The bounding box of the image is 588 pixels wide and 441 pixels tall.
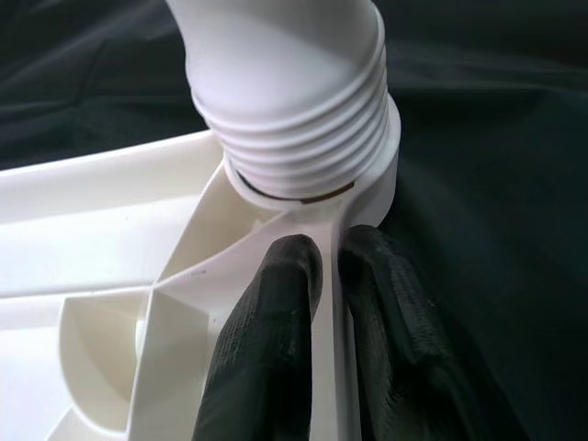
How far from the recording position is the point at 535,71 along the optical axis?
0.156 meters

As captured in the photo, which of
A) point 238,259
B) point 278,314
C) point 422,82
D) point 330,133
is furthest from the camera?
point 422,82

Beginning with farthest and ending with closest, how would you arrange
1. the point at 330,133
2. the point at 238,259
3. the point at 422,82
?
the point at 422,82 → the point at 238,259 → the point at 330,133

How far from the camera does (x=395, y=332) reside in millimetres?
61

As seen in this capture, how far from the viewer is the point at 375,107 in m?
0.094

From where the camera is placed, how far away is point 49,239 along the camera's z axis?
18.5cm

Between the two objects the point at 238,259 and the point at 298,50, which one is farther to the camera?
the point at 238,259

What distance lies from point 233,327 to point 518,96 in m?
0.150

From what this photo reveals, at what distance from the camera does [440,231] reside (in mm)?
133

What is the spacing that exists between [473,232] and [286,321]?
0.093 metres

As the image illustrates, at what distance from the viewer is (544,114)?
0.479ft

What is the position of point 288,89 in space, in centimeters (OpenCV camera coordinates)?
(-0.2, -2.8, 7.8)

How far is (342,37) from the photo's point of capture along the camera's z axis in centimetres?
8.0

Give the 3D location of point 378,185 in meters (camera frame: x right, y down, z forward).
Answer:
(0.025, -0.012, 0.117)

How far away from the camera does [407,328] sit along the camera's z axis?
0.061 m

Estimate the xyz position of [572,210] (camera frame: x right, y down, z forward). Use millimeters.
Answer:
(93, -4, 126)

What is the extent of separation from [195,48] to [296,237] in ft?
0.163

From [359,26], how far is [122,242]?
141 millimetres

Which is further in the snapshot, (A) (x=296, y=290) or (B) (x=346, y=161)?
(B) (x=346, y=161)

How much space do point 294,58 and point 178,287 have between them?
85 millimetres

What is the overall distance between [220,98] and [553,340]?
114 millimetres

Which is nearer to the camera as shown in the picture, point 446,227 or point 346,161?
point 346,161

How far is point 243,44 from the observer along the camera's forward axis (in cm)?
7.5
